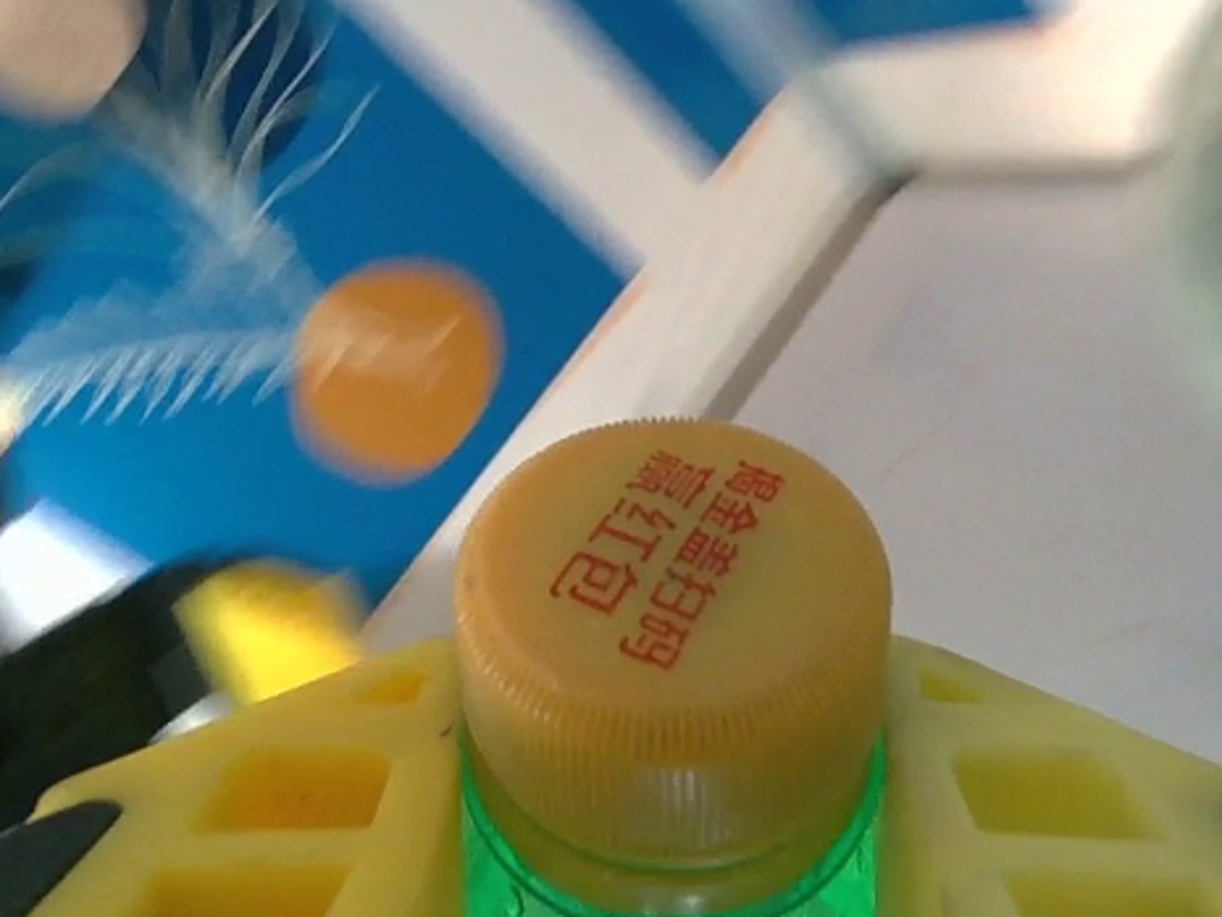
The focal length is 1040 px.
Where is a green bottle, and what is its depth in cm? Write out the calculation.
Pixel: (676, 584)
Opposite edges: (463, 687), (884, 687)
Size in pixels = 884 − 463 = 421 px
Physical size ≈ 2.8 cm
Depth = focal length × physical size / size in pixels = 1040 × 2.8 / 421 = 6.9 cm
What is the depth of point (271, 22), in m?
0.713
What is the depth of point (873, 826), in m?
0.072
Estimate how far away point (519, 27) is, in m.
0.798
